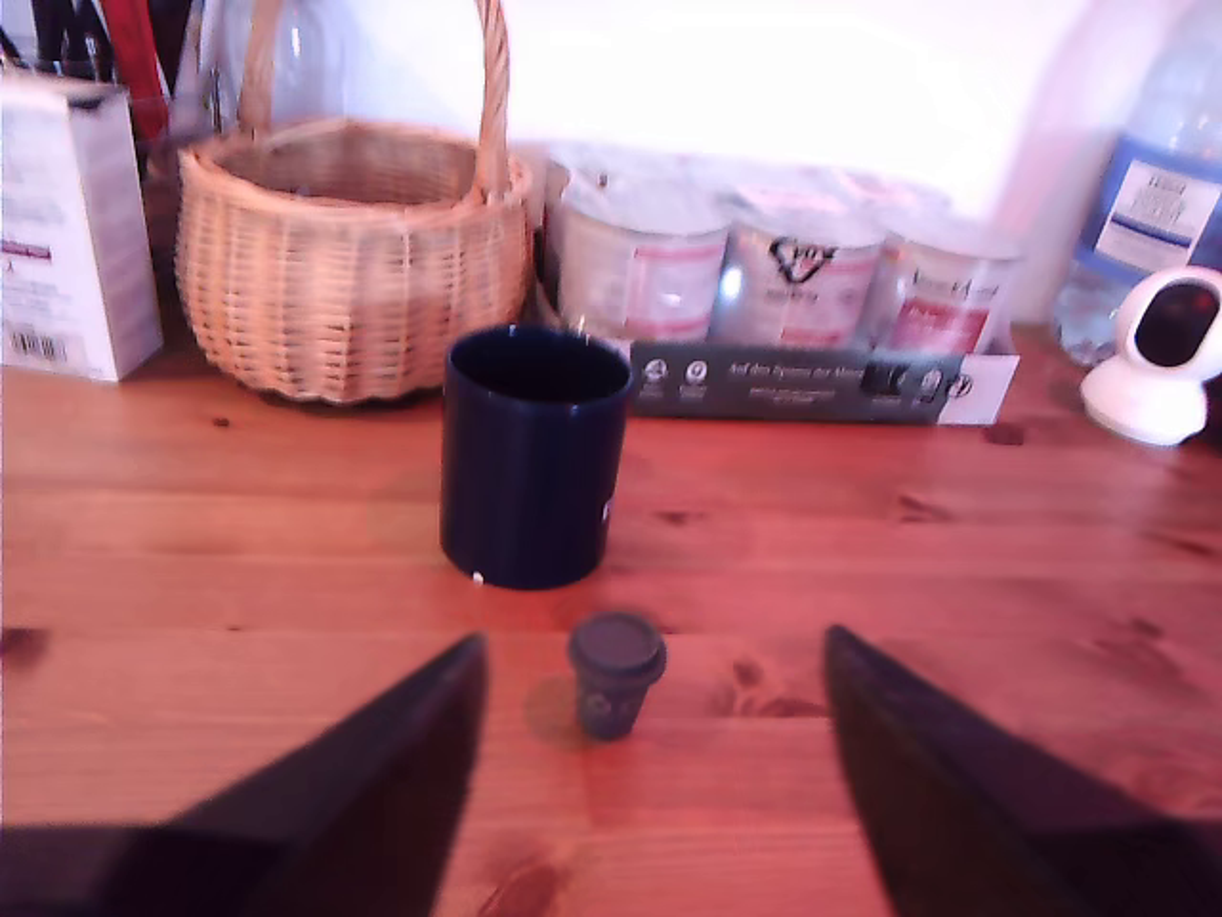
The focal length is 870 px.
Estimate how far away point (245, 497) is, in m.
0.422
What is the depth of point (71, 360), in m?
0.487
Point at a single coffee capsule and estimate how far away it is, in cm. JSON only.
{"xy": [615, 673], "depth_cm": 30.1}
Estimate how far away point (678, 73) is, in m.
0.640
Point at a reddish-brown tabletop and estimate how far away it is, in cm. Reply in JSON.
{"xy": [993, 575], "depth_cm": 45.1}
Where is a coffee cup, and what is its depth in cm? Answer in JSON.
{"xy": [537, 457], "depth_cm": 35.3}
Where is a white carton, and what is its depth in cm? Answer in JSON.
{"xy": [67, 218], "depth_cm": 43.8}
